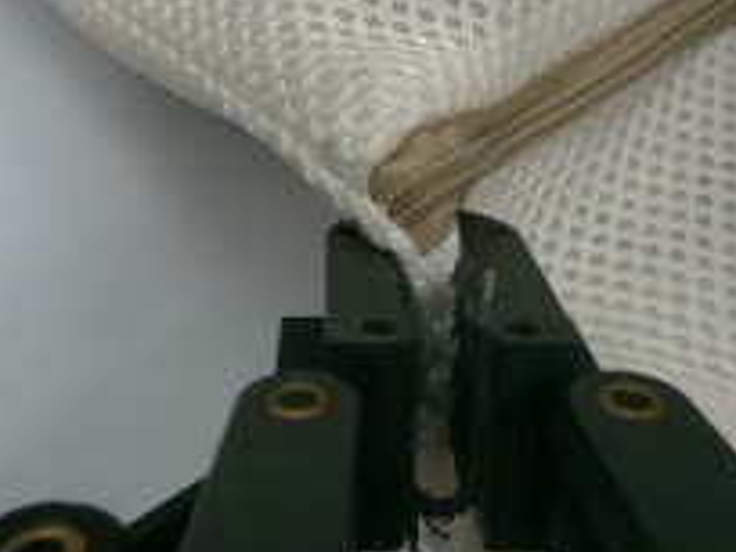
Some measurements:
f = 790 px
Operator: Work out how far pixel 474,315 is from the zipper at 564,92. Roughly is fine. Write numbers in words.
Robot: Seven centimetres
Operator: From this vantage point, how far off is the zipper at 564,92? Roughly is fine. Write numbers in words.
Robot: Fourteen centimetres
Operator: Are the camera and pixel 607,160 separated by more than 8 centimetres? (Y/N)
Robot: Y
Operator: Check whether the distance from the camera to pixel 535,485 exceeds 4 centimetres. (Y/N)
Robot: Y
Operator: how far away is pixel 120,413 from pixel 607,160
Roughly is fine. Write numbers in words.
Robot: Ten centimetres
Operator: What depth does the camera see pixel 474,315 at? Roughly is fine. Write numbers in words.
Robot: Eight centimetres
